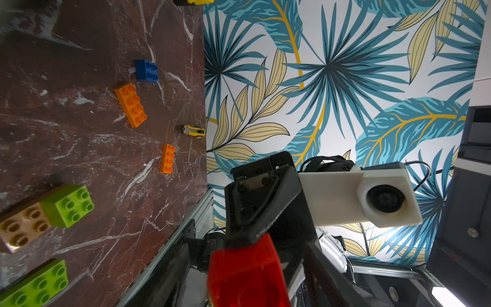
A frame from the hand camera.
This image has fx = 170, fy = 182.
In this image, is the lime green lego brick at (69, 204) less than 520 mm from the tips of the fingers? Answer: yes
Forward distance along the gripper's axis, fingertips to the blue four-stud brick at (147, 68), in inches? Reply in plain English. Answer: To be level with the blue four-stud brick at (147, 68), the gripper must still advance 11.0 in.
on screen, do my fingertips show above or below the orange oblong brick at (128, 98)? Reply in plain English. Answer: In the image, the fingertips are below the orange oblong brick at (128, 98).
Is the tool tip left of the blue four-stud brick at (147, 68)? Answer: no
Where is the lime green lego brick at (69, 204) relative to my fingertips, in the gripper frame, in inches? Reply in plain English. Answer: The hand-frame displacement from the fingertips to the lime green lego brick at (69, 204) is 7.5 in left, 1.7 in down and 3.2 in forward.
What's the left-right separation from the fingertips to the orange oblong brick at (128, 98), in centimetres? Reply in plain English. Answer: The horizontal offset in the image from the tool tip to the orange oblong brick at (128, 98) is 19.2 cm left.
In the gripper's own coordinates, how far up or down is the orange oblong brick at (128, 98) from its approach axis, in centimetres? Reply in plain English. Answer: For the arm to point straight at the orange oblong brick at (128, 98), its up/down shift in gripper coordinates is 3.5 cm up.
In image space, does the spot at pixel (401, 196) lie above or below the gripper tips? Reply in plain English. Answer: The spot at pixel (401, 196) appears above the gripper tips in the image.
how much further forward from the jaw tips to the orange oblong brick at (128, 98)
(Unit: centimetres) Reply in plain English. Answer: The forward distance from the fingertips along the tool axis to the orange oblong brick at (128, 98) is 23.1 cm.
